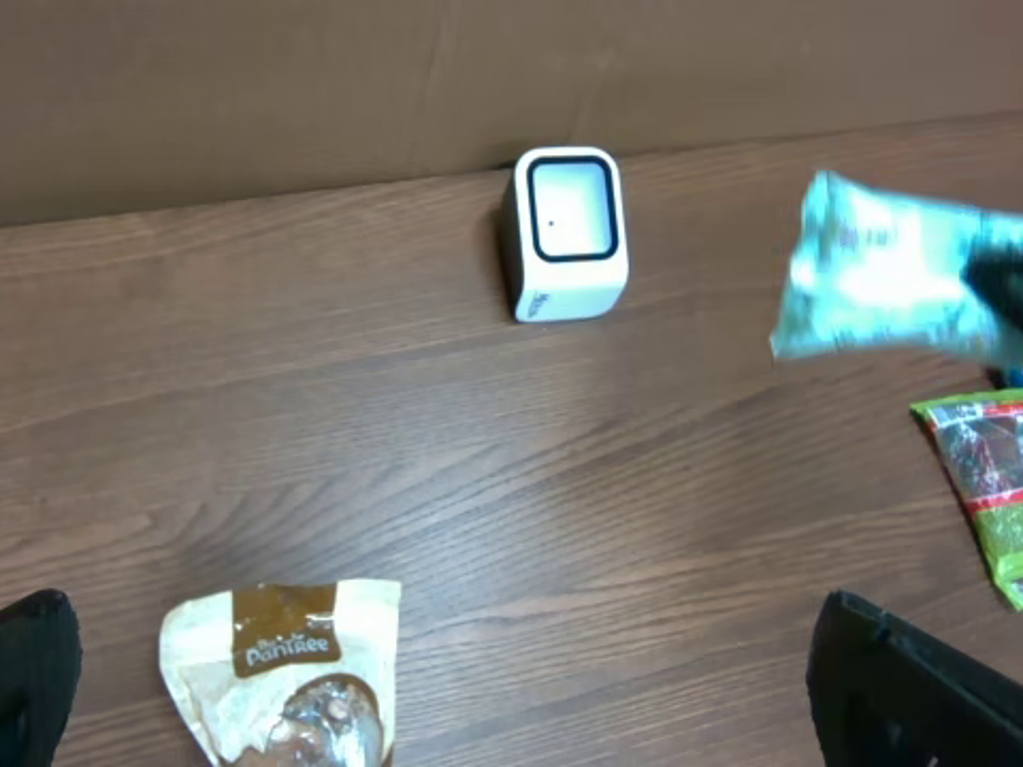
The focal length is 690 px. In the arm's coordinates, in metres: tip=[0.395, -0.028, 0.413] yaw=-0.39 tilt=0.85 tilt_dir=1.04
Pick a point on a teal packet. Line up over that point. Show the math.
Teal packet: pixel (879, 290)
Spot straight below the gripper: (333, 656)
Gap right in the image: about 0.243 m
Gap up in the image: about 0.166 m
Image right, in the arm's axes = (cos(yaw), sin(yaw)) = (cos(-0.39), sin(-0.39)) = (0.925, -0.380)
Image up, in the arm's axes = (-sin(yaw), cos(yaw)) = (0.380, 0.925)
Move = gap right * image right + gap up * image up = 0.243 * (0.925, -0.380) + 0.166 * (0.380, 0.925) = (0.288, 0.061) m
Goal = tip + move = (0.395, -0.028) + (0.288, 0.061) = (0.683, 0.033) m
Length of the move = sqrt(0.288^2 + 0.061^2) = 0.294 m
Already lined up (within 0.02 m)? 0.294 >= 0.02, so no
